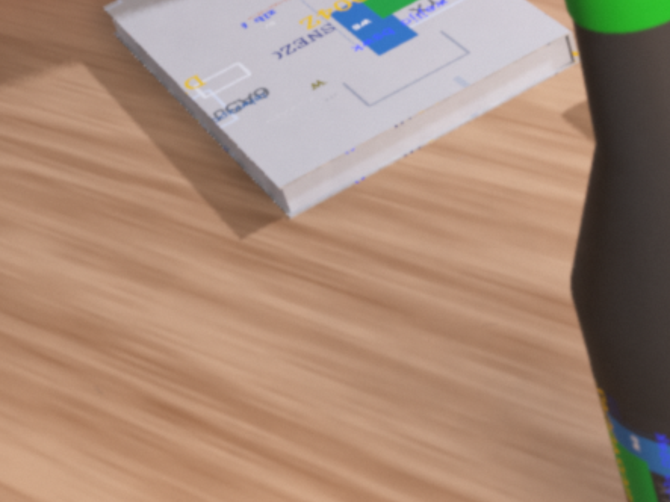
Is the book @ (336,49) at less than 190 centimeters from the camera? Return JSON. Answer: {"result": true}
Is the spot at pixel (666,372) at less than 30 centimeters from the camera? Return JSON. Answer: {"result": false}
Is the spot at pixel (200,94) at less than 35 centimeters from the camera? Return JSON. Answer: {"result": false}
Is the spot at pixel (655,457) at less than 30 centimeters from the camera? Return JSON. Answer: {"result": false}
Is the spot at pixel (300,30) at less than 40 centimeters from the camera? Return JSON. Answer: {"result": false}
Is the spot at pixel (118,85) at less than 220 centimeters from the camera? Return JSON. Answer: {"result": true}
